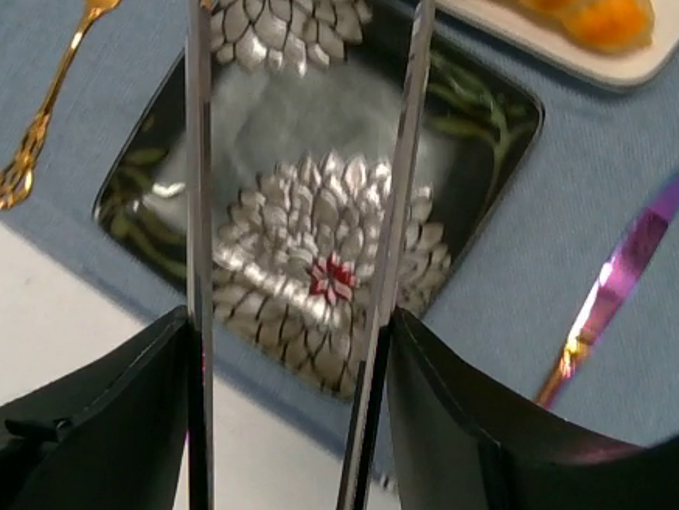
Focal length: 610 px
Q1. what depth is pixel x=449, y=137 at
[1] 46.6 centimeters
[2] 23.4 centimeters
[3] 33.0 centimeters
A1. 3

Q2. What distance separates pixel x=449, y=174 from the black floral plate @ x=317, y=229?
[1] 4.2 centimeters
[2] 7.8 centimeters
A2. 2

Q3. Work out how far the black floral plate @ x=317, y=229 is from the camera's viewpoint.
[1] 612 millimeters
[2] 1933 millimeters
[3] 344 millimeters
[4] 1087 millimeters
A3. 3

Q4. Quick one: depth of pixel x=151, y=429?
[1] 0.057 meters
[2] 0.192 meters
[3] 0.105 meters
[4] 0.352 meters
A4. 3

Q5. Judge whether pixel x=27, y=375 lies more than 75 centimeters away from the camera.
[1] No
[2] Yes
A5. 1

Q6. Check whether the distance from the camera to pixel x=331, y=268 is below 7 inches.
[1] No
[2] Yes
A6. 1

